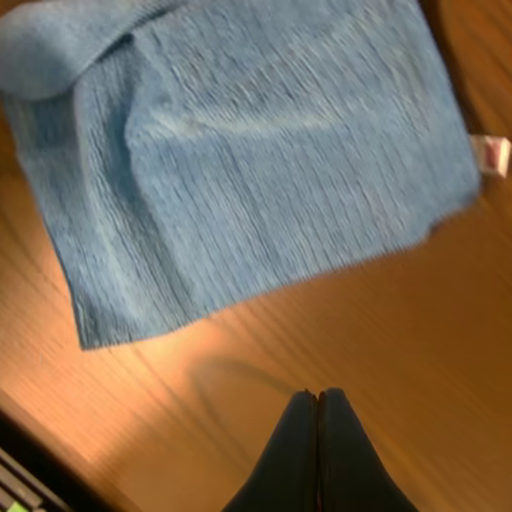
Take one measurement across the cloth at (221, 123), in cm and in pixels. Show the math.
Actual size ≈ 28.5 cm
Edges: (33, 190), (434, 48)
Size in the image = sqrt((434 - 33)^2 + (190 - 48)^2) = 425 px
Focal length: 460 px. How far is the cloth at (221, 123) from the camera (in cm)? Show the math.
Distance = focal length * actual size / size in the image = 460 * 28.5 / 425 = 30.8 cm
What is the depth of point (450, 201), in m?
0.28
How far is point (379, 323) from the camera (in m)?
0.31
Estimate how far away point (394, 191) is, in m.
0.29
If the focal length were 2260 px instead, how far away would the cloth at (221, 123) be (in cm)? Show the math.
Distance = focal length * actual size / size in the image = 2260 * 28.5 / 425 = 151.6 cm
